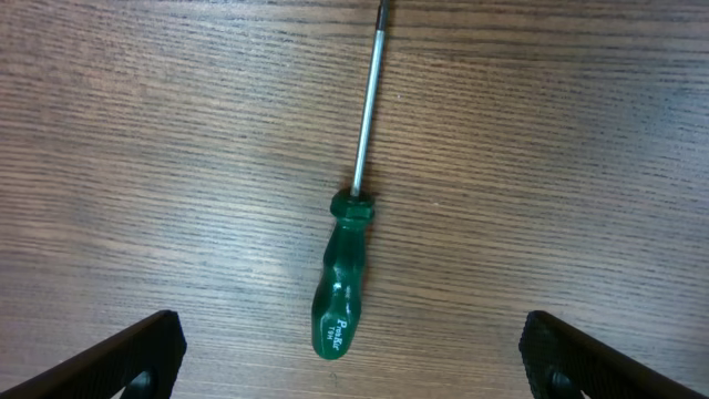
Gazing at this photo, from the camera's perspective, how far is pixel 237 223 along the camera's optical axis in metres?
0.143

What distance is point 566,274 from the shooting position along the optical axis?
0.146 m

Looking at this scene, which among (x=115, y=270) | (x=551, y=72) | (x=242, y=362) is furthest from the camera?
(x=242, y=362)

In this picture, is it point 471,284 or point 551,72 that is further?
point 471,284

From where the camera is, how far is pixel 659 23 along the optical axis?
0.351ft

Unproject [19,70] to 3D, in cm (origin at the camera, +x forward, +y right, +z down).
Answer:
(12.2, -11.5, -4.4)

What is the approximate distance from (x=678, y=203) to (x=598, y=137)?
0.043 meters

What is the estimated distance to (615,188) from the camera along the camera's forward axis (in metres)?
0.130

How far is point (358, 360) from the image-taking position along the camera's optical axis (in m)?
0.172

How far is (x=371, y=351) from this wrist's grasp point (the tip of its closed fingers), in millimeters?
83

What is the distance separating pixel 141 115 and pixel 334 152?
0.228 ft

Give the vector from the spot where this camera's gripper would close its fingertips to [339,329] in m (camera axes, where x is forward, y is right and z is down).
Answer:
(0.043, -0.005, 0.016)

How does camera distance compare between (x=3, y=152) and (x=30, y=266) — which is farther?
(x=30, y=266)

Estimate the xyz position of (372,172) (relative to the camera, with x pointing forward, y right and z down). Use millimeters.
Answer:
(131, 6, -10)

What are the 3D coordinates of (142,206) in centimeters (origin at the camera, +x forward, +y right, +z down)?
(14.2, -8.5, 0.2)

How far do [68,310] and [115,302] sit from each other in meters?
0.026

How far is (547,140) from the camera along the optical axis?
0.123 m

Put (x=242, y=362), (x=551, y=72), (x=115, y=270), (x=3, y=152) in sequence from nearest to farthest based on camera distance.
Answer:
1. (x=551, y=72)
2. (x=3, y=152)
3. (x=115, y=270)
4. (x=242, y=362)

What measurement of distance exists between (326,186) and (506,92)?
2.75 inches

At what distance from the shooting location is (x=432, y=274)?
14.9cm

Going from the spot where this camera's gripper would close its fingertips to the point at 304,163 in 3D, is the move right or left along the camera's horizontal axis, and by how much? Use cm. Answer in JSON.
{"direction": "left", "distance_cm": 1.8}

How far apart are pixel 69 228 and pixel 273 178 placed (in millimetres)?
92

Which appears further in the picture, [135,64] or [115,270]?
[115,270]

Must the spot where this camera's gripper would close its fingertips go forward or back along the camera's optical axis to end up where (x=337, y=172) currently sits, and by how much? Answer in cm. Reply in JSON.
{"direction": "forward", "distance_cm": 3.7}

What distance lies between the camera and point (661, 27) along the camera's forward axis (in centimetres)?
10.7

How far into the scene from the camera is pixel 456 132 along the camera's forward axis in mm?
124

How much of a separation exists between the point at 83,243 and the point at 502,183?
0.172m
